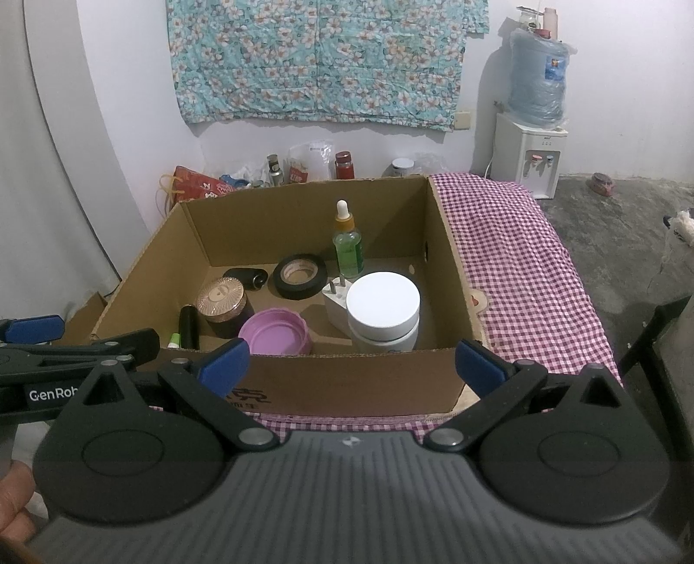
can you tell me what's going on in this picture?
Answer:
a black gripper with blue pads is held up to an open cardboard box of jars, bottles, tape and other odds and ends, in a room with a floral curtain and a water dispenser at the back.
Compute the depth of the surface at [141, 54] in camera coordinates. Measure in millimeters.
Answer:
roughly 864mm
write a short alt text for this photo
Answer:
a gripper in front of an open cardboard box holding assorted small household items on a checked cloth.
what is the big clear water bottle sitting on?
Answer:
it's sitting on top of a white water dispenser.
